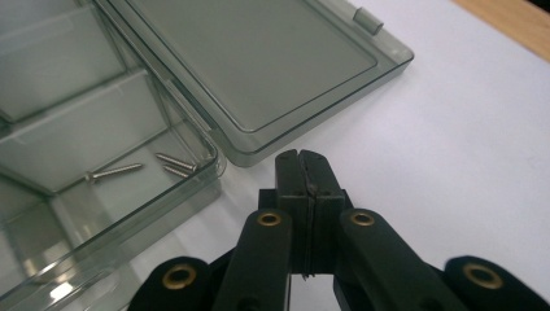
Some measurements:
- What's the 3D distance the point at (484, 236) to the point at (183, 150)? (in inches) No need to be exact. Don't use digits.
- Six inches
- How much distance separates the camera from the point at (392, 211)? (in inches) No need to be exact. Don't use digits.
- Six inches
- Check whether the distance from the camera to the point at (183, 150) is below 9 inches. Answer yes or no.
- Yes
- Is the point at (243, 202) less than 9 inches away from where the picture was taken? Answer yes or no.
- Yes
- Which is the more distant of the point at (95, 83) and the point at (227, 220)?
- The point at (95, 83)
